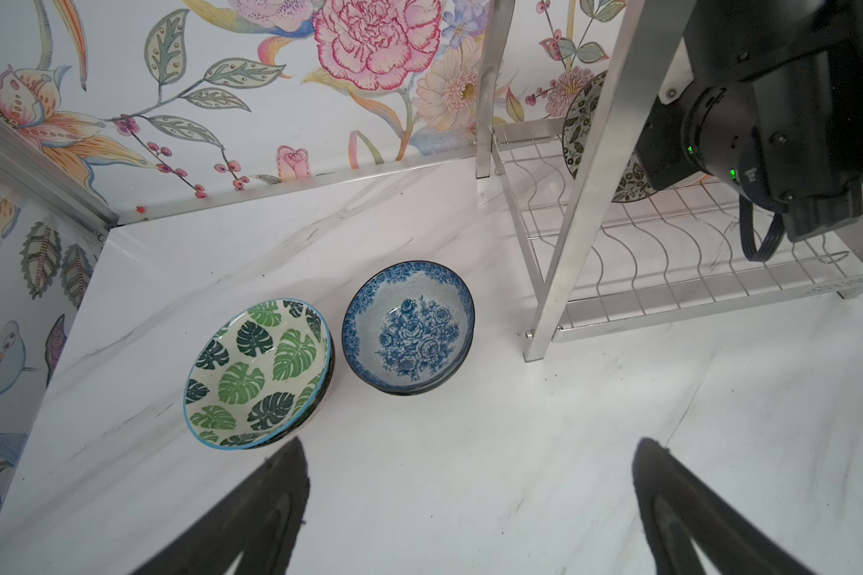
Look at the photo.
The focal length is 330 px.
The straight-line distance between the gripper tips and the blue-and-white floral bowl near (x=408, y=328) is 248 mm.
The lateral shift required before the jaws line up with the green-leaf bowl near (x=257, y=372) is 205 mm to the left.
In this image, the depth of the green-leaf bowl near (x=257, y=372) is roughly 320 mm.
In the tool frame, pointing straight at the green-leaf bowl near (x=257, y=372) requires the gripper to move down.
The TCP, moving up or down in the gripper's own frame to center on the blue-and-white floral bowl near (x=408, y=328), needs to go 112 mm down.
